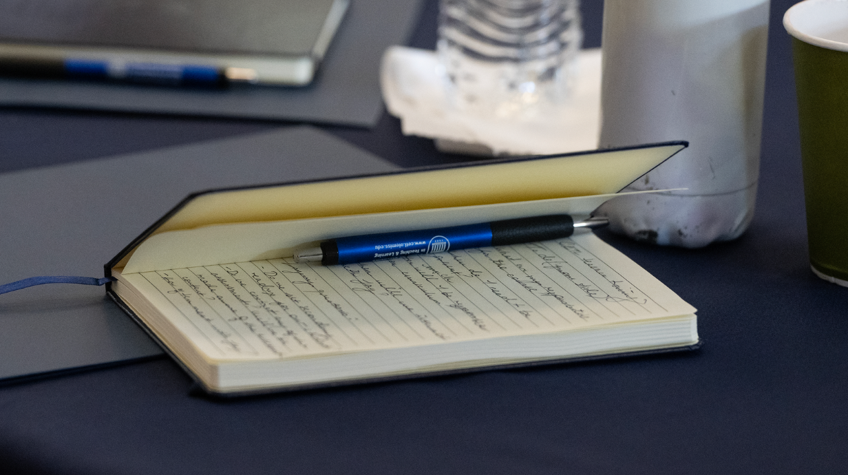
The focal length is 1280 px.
Q: How long is the blue pen at (444, 240), measured along its longest visible side? No need to be exact.
A: 0.13 m
Q: What would a ruler say the lined notebook page is, lengthwise? No need to be exact.
A: 0.21 m
Q: Measure longest side of the pen black grip at (531, 229). No need to be exact.
A: 0.03 m
Q: Which one is more distant from the lens: the crumpled white paper or the lined notebook page?
A: the crumpled white paper
Q: Teleop here, how wide is the pen black grip at (531, 229) so I can set the jaws? No need to be exact.
A: 0.01 m
Q: Kindly provide the distance between the lined notebook page at (405, 297) and the blue pen at (444, 240). No need to be exact.
A: 0.04 m
Q: How broad is the blue pen at (444, 240)? No need to be exact.
A: 0.01 m
